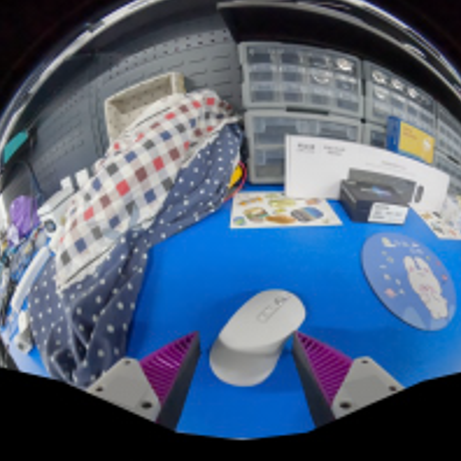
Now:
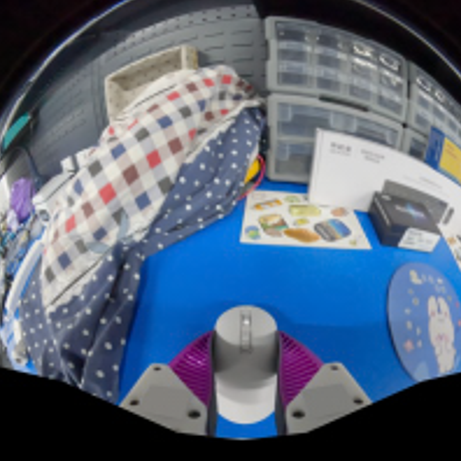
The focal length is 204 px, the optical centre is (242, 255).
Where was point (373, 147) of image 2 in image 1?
[334, 142]
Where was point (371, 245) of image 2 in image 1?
[343, 222]
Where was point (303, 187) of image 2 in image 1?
[280, 186]
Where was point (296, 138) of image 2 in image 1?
[271, 146]
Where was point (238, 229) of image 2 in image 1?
[227, 219]
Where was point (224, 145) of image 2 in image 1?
[212, 154]
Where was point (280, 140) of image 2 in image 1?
[257, 149]
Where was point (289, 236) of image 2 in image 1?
[270, 220]
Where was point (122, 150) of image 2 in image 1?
[133, 156]
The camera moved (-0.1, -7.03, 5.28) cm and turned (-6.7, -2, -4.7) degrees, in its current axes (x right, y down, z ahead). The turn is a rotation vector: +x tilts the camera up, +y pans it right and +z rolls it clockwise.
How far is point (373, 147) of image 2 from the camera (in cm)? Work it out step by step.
Match in image 1: (334, 142)
Lens distortion: too large to triangulate
Depth ~ 24.9 cm
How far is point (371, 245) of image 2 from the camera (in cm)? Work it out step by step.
Match in image 1: (343, 222)
Lens distortion: too large to triangulate
Depth ~ 28.5 cm
